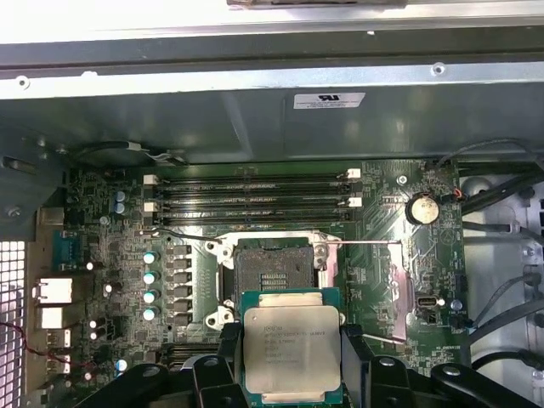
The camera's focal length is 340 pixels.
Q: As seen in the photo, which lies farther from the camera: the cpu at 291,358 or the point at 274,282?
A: It would be the point at 274,282.
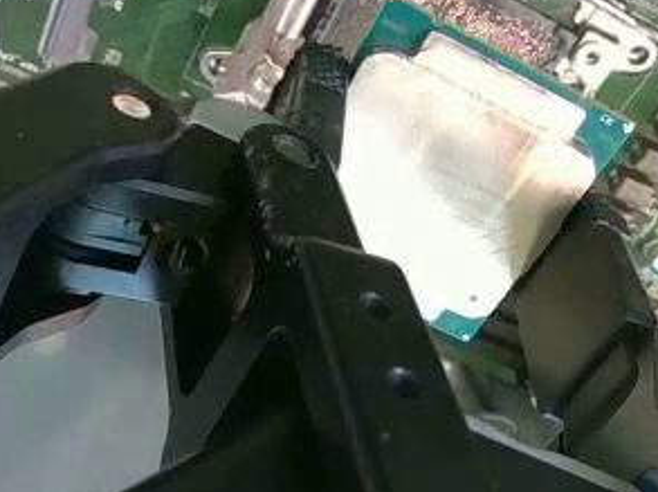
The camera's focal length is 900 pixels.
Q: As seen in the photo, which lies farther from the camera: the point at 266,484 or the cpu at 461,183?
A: It would be the cpu at 461,183.
